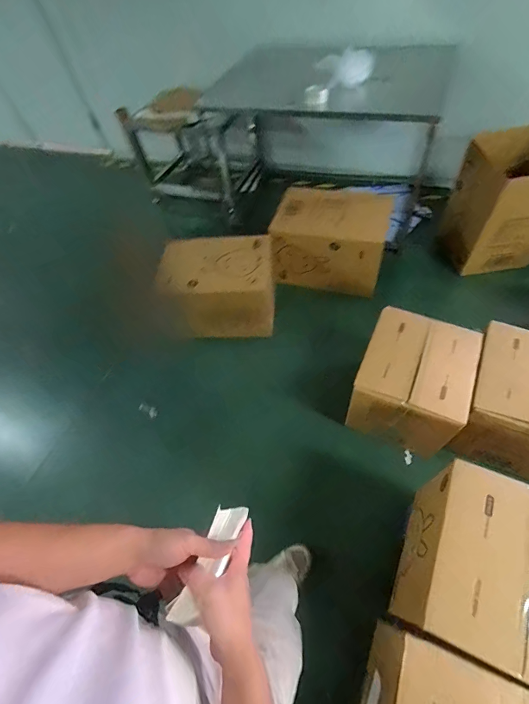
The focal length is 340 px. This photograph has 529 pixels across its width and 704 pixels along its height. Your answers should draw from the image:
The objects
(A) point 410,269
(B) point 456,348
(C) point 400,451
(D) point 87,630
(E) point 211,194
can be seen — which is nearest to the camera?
(D) point 87,630

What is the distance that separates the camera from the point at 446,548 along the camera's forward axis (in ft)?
2.447

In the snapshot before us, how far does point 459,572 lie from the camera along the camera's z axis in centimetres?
71.4

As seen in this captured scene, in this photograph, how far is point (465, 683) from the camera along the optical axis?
2.040 feet

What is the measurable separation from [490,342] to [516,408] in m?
0.244

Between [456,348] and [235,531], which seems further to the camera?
[456,348]

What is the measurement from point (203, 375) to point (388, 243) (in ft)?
3.899

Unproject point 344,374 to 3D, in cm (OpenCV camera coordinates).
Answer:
(37.8, 10.6, 162.3)

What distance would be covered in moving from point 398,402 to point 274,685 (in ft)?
2.535

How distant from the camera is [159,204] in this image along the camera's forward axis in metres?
2.263

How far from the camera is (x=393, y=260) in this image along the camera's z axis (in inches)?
71.71

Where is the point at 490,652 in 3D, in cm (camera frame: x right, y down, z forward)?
(42.1, 55.9, 63.8)

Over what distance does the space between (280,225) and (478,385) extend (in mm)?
1026

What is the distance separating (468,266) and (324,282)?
0.706m

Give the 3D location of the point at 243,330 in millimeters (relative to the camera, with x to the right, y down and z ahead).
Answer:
(-100, -102, 1664)

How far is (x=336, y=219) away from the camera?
59.83 inches

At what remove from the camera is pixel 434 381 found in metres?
1.089

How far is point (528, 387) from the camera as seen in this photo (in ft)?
3.375

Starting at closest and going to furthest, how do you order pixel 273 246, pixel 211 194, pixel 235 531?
pixel 235 531 → pixel 273 246 → pixel 211 194

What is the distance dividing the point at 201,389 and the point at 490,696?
1.388m

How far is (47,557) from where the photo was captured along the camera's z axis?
14.94 inches

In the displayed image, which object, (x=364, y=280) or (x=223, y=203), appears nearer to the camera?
(x=364, y=280)

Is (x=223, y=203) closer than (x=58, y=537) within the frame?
No
